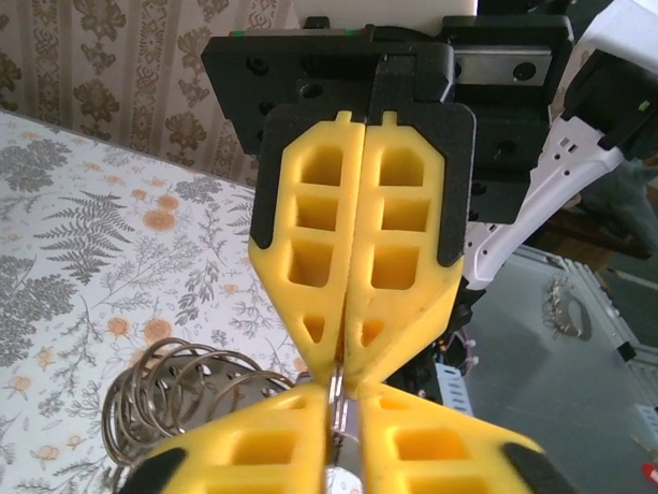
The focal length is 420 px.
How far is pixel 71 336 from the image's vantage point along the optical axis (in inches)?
16.20

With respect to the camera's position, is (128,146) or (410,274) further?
(128,146)

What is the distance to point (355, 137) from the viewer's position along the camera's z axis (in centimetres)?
10.1

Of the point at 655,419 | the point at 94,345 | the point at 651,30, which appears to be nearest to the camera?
the point at 651,30

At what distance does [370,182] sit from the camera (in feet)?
0.324

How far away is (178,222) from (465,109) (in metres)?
0.534

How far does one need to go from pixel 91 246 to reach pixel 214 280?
0.146 metres

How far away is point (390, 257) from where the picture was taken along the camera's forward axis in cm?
9.7

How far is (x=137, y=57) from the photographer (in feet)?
2.061

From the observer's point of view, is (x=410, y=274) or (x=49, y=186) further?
(x=49, y=186)

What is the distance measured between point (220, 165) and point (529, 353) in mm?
610

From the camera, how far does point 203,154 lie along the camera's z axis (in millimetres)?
737

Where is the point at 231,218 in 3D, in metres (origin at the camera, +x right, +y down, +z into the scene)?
(-0.146, -0.043, 0.630)

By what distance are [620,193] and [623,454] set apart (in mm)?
934

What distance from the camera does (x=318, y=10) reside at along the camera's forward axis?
124 millimetres

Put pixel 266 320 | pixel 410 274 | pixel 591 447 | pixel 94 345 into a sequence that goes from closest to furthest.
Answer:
pixel 410 274 → pixel 94 345 → pixel 266 320 → pixel 591 447

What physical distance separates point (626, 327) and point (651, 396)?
0.588 feet

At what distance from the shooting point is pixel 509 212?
0.487 feet

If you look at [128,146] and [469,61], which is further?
[128,146]

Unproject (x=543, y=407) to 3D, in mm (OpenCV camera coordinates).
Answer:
(304, 227, 582)

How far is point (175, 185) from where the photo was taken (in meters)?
0.630

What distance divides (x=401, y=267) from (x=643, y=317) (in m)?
3.101

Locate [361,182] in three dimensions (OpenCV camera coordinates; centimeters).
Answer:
(0.8, -1.5, 9.9)
